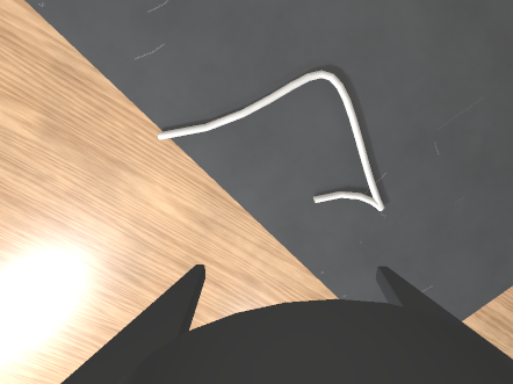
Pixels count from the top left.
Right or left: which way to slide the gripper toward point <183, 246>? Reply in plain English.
From the hand's current position, point <183, 246> is to the left.

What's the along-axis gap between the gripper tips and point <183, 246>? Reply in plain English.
In the gripper's forward direction, the gap from the tips to point <183, 246> measures 17.0 cm.

